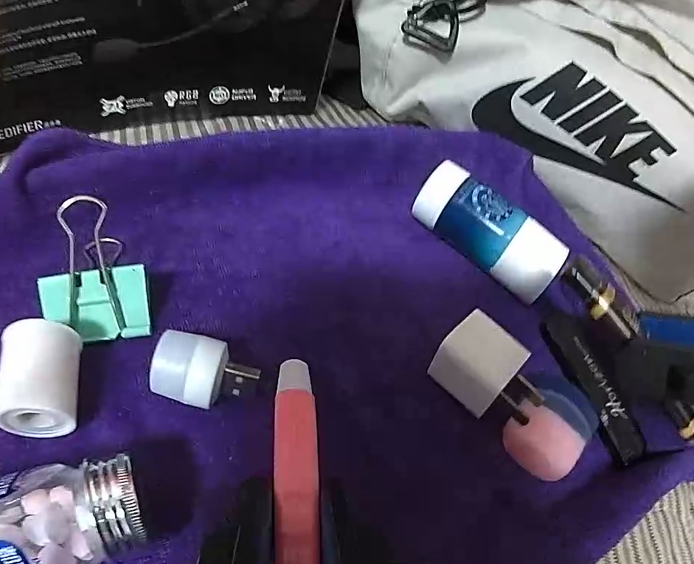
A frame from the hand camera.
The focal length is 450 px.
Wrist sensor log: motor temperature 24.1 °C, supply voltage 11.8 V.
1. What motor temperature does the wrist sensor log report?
The reported motor temperature is 24.1 °C.
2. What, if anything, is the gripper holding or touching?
A red, stick-like object with a pale tip
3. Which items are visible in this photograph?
The visible items include a green binder clip, a white cylinder, a jar of pink candies, a small white USB device, a red object with a pale tip, a white plug adapter, a blue and white container, a pink and blue rounded item, a purple towel, a Nike bag and a black box.
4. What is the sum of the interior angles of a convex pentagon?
The interior angles of a convex pentagon sum to 540 degrees.
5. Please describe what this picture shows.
The picture shows an assortment of small household items spread on a purple cloth, with a black box and a white Nike bag behind them and a red object at the bottom centre between dark gripper jaws.
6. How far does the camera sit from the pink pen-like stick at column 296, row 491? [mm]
About 105 mm
